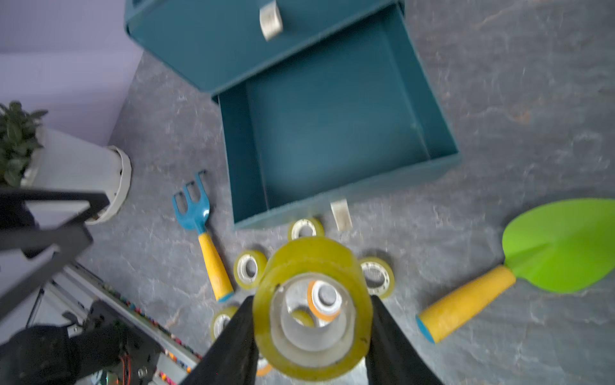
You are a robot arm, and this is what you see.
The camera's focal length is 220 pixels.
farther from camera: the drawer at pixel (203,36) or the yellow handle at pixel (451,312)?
The yellow handle is further away.
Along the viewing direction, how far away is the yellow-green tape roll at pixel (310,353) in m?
Estimated at 0.078 m.
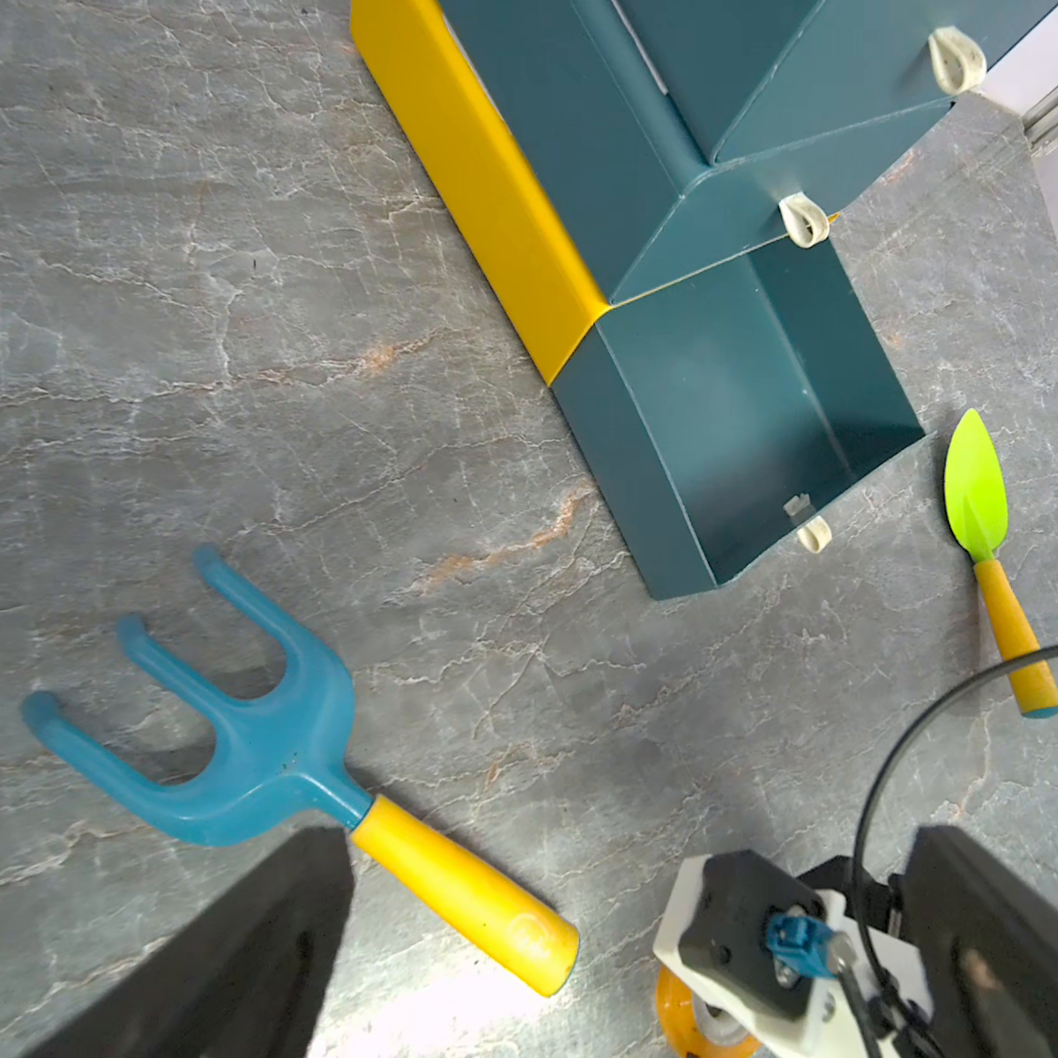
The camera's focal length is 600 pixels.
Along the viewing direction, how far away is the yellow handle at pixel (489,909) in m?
Estimated at 0.230 m.
